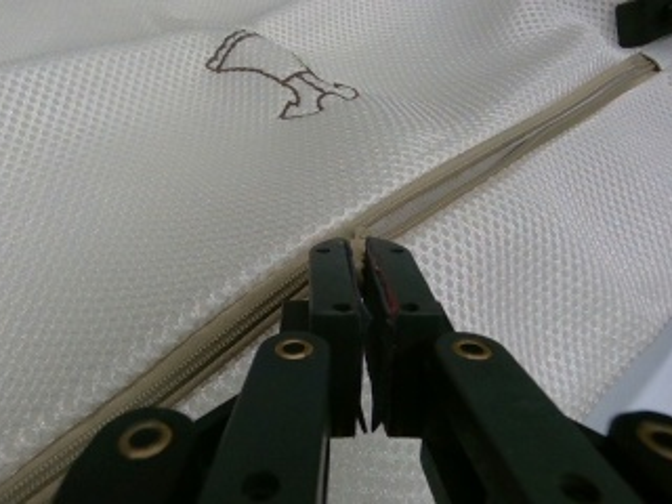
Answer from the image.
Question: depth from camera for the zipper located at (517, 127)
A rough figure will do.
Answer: Approximately 209 millimeters.

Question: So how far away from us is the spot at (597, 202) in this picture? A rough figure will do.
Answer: That's 208 millimeters.

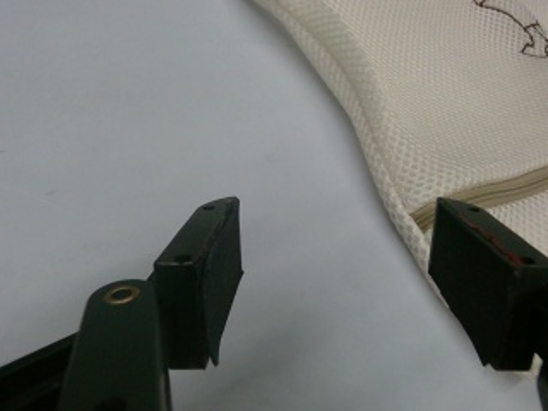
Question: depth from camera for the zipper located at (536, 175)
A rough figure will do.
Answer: Approximately 191 millimeters.

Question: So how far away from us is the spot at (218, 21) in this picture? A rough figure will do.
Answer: That's 232 millimeters.

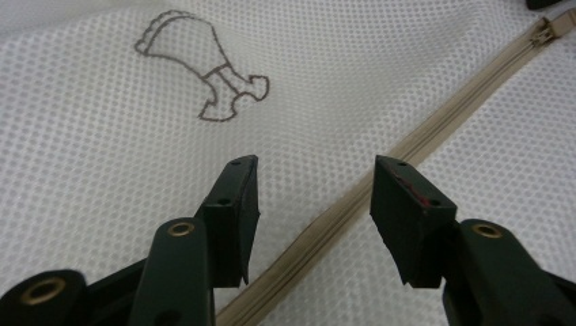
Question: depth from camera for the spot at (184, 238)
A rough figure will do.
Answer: Approximately 66 millimeters.

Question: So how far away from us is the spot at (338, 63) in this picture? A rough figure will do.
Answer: That's 202 millimeters.

